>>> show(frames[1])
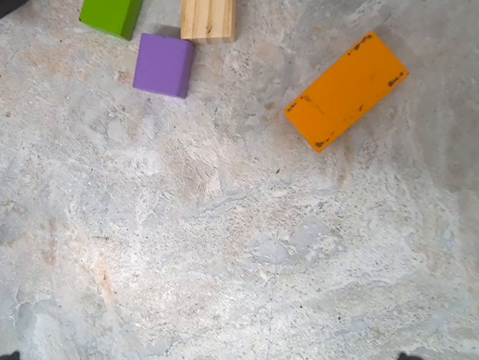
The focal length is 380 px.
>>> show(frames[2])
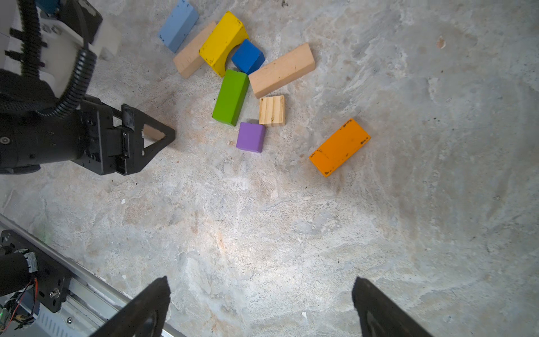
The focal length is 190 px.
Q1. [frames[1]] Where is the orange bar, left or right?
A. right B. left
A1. A.

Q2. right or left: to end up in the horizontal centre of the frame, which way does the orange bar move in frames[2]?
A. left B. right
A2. A.

